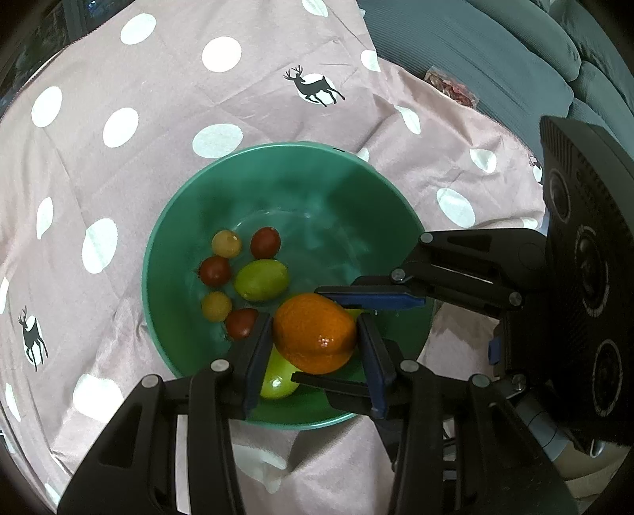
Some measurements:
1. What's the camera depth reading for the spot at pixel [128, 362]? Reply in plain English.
Roughly 15.7 centimeters.
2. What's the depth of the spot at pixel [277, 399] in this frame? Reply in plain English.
It's roughly 14.5 centimeters from the lens.
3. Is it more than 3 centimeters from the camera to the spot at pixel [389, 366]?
Yes.
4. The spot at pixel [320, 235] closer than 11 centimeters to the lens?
No.
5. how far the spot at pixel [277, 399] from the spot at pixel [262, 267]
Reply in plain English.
About 10.3 centimeters apart.
